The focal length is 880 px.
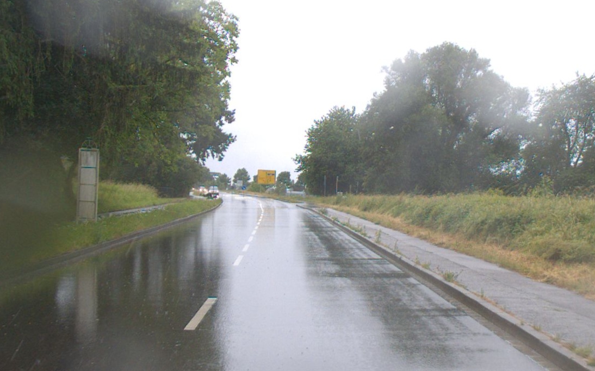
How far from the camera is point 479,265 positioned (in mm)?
17830

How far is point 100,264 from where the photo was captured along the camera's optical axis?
22991 mm

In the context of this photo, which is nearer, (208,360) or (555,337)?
(208,360)

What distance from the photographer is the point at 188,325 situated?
10269 mm

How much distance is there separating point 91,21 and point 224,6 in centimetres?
1888

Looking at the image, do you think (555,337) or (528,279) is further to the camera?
(528,279)

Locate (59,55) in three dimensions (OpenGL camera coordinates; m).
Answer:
(-7.43, 3.87, -27.79)

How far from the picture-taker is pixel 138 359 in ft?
26.5

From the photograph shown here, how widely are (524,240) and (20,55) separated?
15.2m

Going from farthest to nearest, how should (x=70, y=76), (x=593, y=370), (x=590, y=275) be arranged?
(x=70, y=76)
(x=590, y=275)
(x=593, y=370)

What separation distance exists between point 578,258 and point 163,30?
16337 millimetres

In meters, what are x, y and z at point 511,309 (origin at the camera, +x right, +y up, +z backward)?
(2.71, -1.50, -11.00)

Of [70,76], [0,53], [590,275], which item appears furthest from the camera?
[70,76]

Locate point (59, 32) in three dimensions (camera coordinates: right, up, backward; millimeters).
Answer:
(-7300, 4466, -27375)

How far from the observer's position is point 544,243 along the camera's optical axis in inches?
725

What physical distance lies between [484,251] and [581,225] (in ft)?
7.97

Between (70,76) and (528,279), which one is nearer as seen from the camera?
(528,279)

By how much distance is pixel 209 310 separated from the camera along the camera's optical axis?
37.7ft

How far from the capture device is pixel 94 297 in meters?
26.6

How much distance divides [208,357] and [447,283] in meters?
7.02

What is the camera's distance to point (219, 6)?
144ft

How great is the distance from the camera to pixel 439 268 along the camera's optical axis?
17.2 meters

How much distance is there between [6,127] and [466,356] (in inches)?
820
